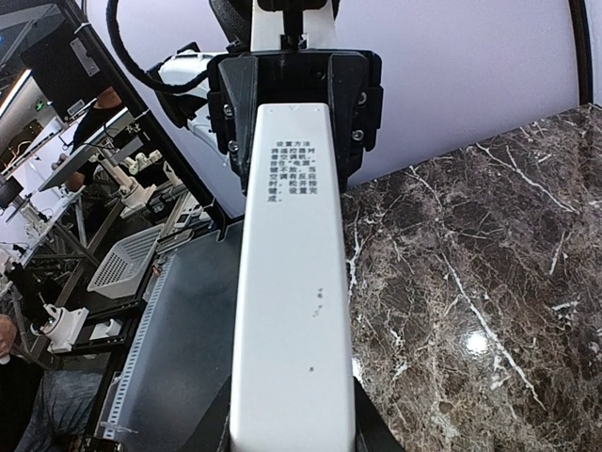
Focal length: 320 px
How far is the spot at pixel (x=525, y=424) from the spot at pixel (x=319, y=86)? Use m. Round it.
Around 0.38 m.

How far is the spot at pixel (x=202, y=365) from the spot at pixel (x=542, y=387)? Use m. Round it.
Around 0.52 m.

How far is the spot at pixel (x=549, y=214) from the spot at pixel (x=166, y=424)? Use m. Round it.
Around 0.72 m.

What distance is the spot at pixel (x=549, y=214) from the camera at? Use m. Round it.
I'd estimate 0.40 m.

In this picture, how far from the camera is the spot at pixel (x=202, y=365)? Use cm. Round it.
I'd estimate 52 cm.

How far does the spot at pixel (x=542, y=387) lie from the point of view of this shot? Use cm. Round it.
The spot at pixel (x=542, y=387) sits about 26 cm away.

